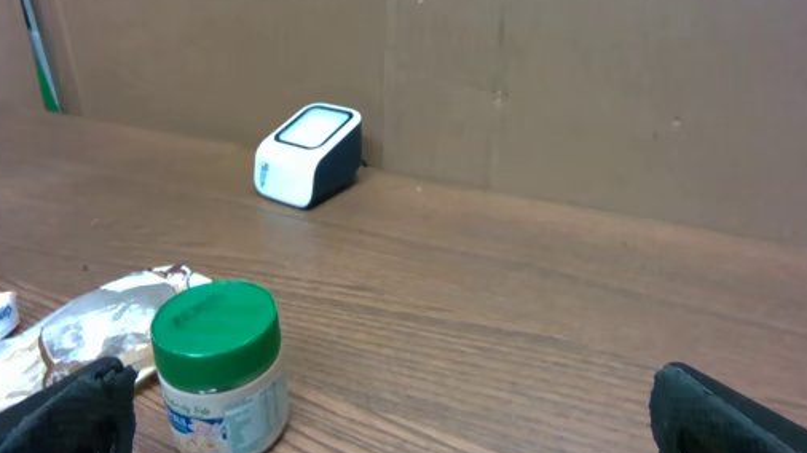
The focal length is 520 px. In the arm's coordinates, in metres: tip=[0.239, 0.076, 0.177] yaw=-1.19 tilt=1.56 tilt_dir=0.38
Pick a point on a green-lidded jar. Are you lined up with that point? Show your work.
Green-lidded jar: at (216, 335)
Going straight down, the gripper lands: below the image
Error right in the image ≈ -0.094 m
Error up in the image ≈ 0.138 m
Image right, in the arm's axes = (cos(yaw), sin(yaw)) = (cos(-1.19), sin(-1.19)) = (0.372, -0.928)
Image up, in the arm's axes = (-sin(yaw), cos(yaw)) = (0.928, 0.372)
Move = error right * image right + error up * image up = -0.094 * (0.372, -0.928) + 0.138 * (0.928, 0.372) = (0.093, 0.139) m
New position = tip + move = (0.239, 0.076) + (0.093, 0.139) = (0.332, 0.215) m
Distance to move = sqrt(0.093^2 + 0.139^2) = 0.167 m
Lined up (within 0.02 m)? 0.167 >= 0.02, so no
